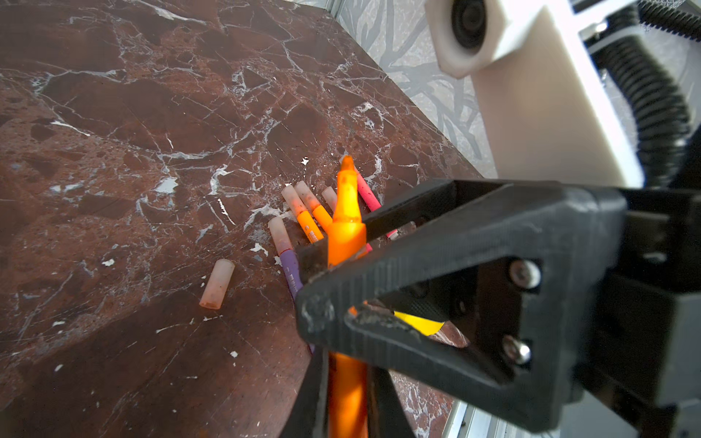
Checking: how far is the point at (x=302, y=219) from my camera right now?
0.273 metres.
Estimate the distance from the camera to the pink pen at (x=367, y=193).
0.340 metres.
Can you tell how far the held pen at (x=347, y=234) is from the camera?
0.088 metres.
I'm trying to figure out if the point at (x=347, y=132) or the point at (x=405, y=397) is closer to the camera. Which?
The point at (x=405, y=397).
How far is the held pen at (x=347, y=234) located from the pink pen at (x=367, y=193)?
0.256 metres.
distance camera the point at (x=296, y=346)
0.215 metres.
